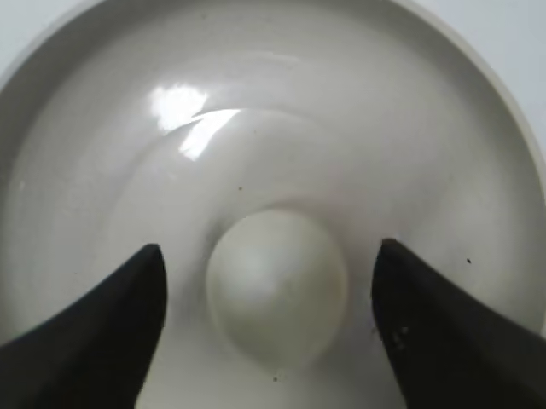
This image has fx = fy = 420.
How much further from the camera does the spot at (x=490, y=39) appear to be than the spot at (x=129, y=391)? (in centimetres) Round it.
6 cm

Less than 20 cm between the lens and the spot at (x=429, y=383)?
yep

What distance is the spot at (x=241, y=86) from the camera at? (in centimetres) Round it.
15 cm

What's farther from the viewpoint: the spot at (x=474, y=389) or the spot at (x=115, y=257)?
the spot at (x=115, y=257)

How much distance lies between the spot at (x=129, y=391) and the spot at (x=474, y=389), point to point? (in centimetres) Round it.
7 cm

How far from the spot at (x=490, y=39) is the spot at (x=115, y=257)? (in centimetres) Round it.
15 cm

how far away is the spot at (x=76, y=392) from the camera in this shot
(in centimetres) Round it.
7 cm

